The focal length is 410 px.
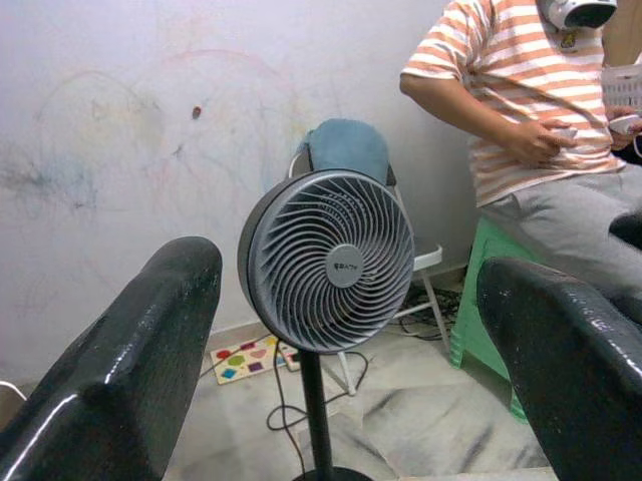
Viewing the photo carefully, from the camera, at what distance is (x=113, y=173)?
118.2cm

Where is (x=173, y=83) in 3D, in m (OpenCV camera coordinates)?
(-0.438, -0.461, 1.185)

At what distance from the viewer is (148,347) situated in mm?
61

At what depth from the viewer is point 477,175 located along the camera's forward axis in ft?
3.530

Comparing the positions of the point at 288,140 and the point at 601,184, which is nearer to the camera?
the point at 601,184

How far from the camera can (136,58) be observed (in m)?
1.128

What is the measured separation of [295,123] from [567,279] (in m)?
1.351

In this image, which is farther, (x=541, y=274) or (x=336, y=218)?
(x=336, y=218)

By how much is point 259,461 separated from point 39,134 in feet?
3.357

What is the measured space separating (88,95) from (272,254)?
922mm

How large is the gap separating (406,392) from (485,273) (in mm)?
1198

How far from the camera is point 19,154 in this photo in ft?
3.523

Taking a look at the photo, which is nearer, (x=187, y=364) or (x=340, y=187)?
(x=187, y=364)

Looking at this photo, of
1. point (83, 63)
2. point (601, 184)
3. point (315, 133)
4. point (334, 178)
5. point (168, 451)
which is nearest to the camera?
point (168, 451)

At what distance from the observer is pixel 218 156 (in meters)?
1.290

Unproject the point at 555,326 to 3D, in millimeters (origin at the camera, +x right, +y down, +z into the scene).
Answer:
(41, 15, 72)

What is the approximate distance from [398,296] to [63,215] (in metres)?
1.017

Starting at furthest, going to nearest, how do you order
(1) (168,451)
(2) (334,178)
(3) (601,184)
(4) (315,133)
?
(4) (315,133)
(3) (601,184)
(2) (334,178)
(1) (168,451)

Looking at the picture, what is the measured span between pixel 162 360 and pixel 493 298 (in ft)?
0.239

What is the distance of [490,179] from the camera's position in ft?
3.389

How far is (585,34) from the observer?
0.908m

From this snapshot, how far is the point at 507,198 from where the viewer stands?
3.206 feet

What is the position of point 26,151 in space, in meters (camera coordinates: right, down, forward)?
(-0.787, -0.239, 1.079)
